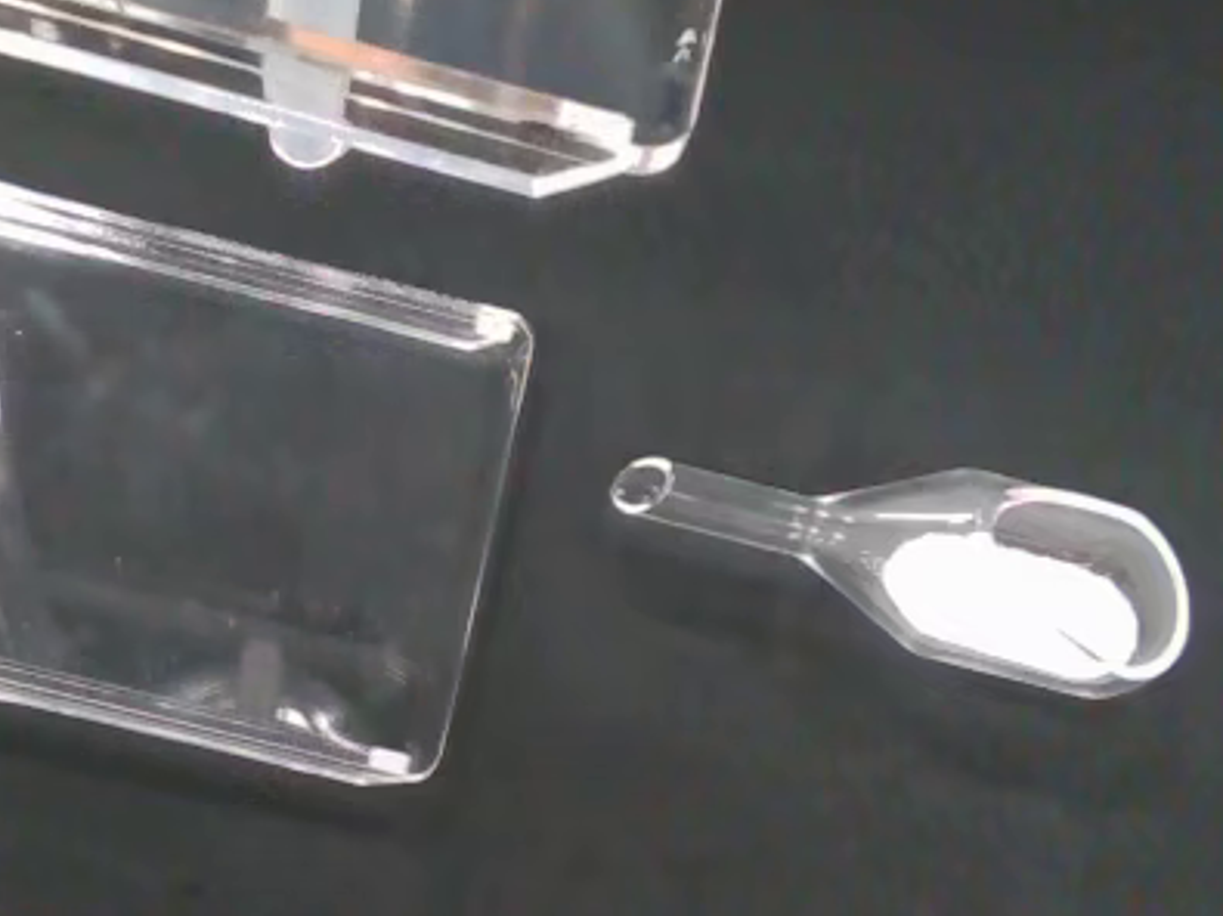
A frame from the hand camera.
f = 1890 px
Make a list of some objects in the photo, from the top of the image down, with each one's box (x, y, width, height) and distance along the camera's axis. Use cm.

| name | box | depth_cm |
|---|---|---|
| glass weighing scoop | [610, 458, 579, 241] | 34.8 |
| white powder | [882, 532, 257, 149] | 34.7 |

